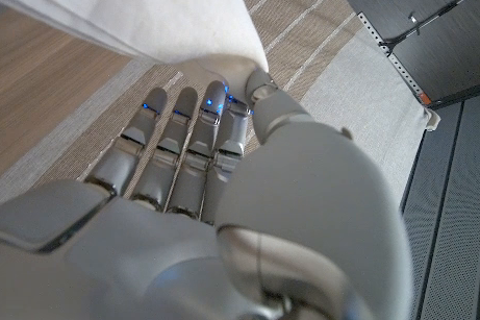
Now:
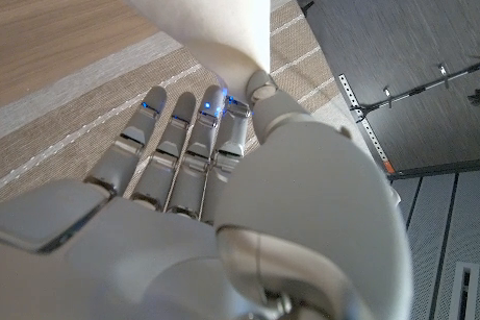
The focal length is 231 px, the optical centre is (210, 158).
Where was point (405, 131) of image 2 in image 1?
[439, 57]
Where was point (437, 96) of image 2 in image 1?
[472, 8]
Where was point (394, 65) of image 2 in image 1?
out of view
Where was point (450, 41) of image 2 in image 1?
out of view
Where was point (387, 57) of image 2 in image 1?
out of view
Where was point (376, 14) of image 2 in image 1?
out of view
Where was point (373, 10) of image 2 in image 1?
out of view
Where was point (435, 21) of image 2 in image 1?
out of view
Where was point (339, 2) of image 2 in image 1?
out of view
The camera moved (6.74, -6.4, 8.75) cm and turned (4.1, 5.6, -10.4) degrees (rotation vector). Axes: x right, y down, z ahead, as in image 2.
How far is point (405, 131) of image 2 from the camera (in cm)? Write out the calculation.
Match in image 1: (439, 57)
Lens distortion: small, but non-square pixels can throw off triangulation
Estimated depth ≈ 165.6 cm
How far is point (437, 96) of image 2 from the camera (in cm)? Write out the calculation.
Match in image 1: (472, 8)
Lens distortion: small, but non-square pixels can throw off triangulation
Estimated depth ≈ 144.6 cm
